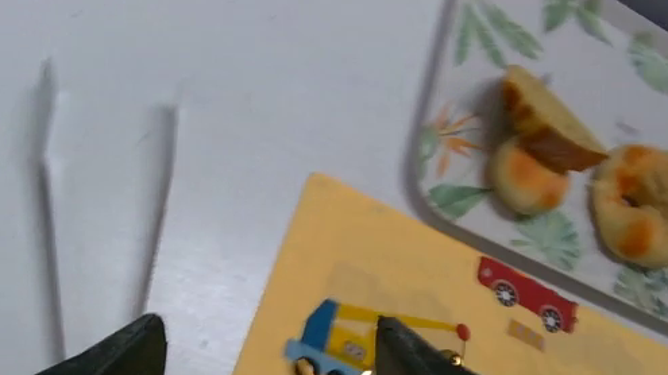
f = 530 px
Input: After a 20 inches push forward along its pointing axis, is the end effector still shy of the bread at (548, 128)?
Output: No
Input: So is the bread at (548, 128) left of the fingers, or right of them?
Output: Right
